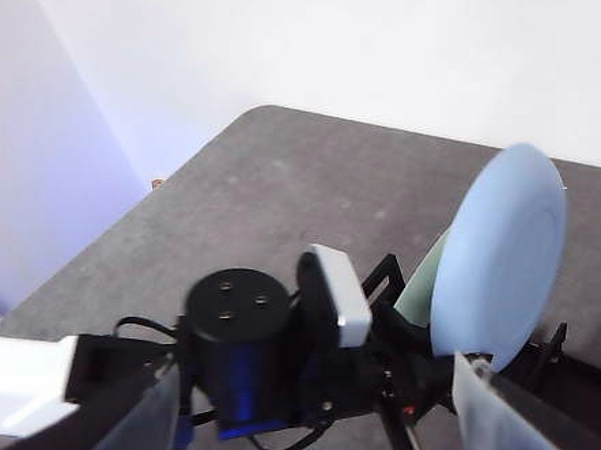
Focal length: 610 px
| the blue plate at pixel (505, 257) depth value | 40 centimetres. |
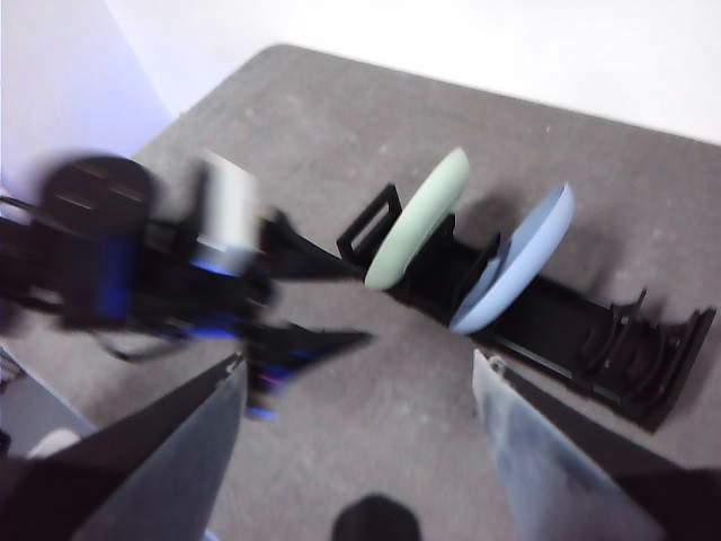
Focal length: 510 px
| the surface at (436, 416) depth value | 57 centimetres. |
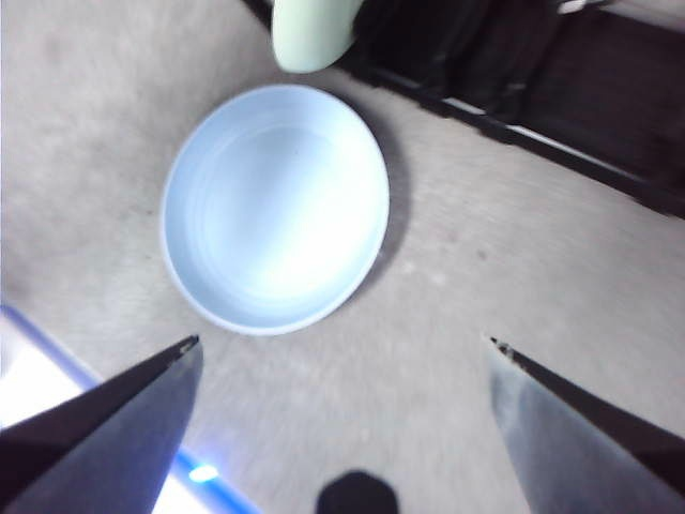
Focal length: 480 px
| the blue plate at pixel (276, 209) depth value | 41 centimetres. |
